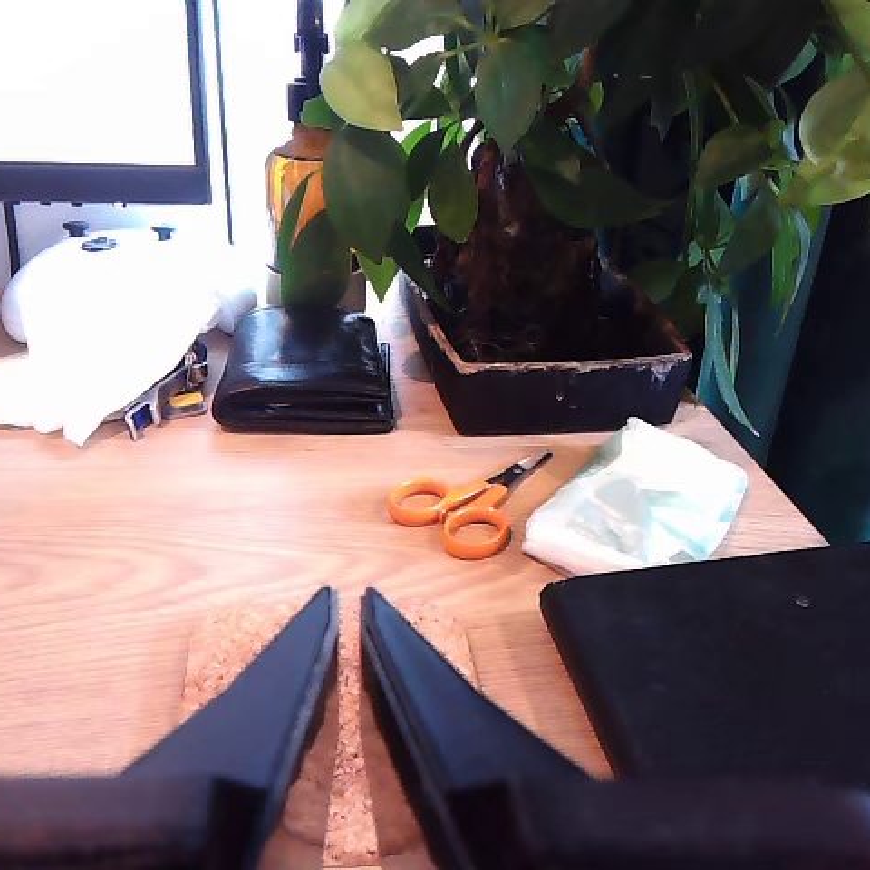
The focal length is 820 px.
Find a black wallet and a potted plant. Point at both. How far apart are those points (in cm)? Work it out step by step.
Black wallet: pixel (309, 370), depth: about 42.8 cm
Potted plant: pixel (537, 336), depth: about 47.2 cm
Gap across the image: about 13.2 cm
Depth gap = 47.2 - 42.8 = 4.4 cm
Total distance = sqrt(gap across the image^2 + depth gap^2) = sqrt(13.2^2 + 4.4^2) = 13.9 cm
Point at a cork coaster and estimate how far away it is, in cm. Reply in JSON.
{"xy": [356, 838], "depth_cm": 23.5}
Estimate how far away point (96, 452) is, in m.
0.409
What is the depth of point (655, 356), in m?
0.435
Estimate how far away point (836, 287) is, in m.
0.489
